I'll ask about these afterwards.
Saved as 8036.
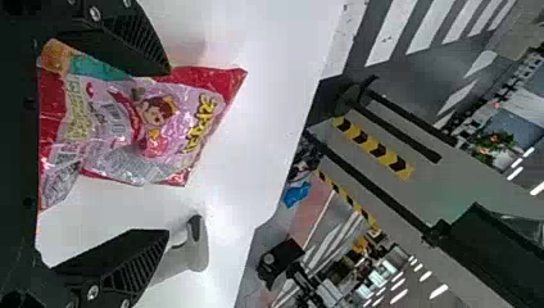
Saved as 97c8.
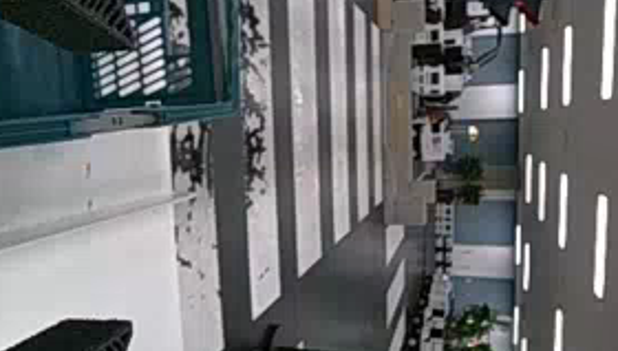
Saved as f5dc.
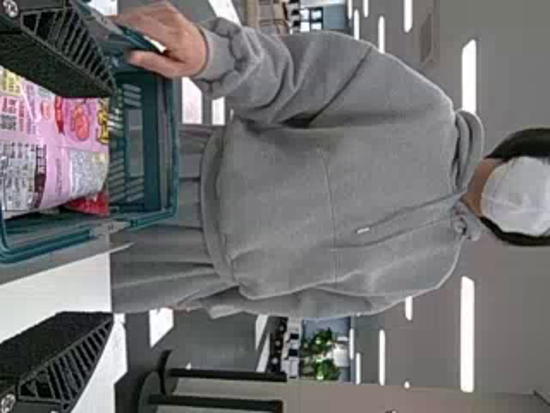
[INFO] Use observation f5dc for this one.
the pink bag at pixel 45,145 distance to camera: 0.30 meters.
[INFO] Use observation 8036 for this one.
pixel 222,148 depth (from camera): 0.45 meters.
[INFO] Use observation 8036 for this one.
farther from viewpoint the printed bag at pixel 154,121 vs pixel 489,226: Pixel 489,226.
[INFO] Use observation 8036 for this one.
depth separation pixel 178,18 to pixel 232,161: 0.22 meters.
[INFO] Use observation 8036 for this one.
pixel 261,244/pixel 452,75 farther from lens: Pixel 452,75.
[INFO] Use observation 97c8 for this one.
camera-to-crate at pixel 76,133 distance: 0.25 meters.
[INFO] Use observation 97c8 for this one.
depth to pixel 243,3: 2.48 meters.
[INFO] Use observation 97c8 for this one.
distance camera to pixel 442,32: 8.95 meters.
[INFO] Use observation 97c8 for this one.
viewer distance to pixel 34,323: 0.41 meters.
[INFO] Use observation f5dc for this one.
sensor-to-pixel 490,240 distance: 3.52 meters.
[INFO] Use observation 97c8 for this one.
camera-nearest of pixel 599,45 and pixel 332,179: Pixel 332,179.
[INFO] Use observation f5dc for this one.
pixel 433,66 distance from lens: 5.05 meters.
